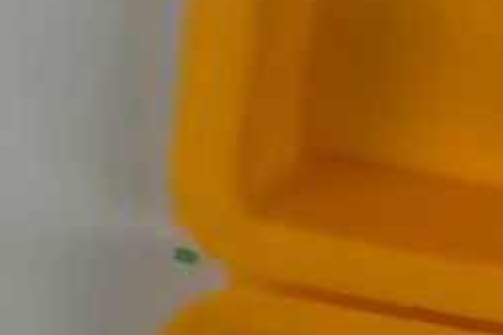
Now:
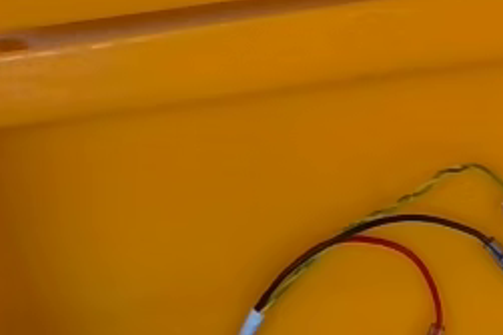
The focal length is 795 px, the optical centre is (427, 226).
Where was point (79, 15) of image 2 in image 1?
out of view
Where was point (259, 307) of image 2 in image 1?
out of view
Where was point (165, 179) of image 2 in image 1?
out of view
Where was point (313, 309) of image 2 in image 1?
out of view
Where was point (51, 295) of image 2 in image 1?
out of view
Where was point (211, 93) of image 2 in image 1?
out of view
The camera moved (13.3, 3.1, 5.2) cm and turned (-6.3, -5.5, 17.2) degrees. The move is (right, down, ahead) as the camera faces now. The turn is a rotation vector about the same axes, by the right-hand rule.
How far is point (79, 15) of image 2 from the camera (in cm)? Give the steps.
Match in image 1: out of view, so can't triangulate
Estimated depth ~ 15.3 cm
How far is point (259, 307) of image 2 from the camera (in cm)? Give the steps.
Match in image 1: out of view, so can't triangulate
Estimated depth ~ 25.0 cm
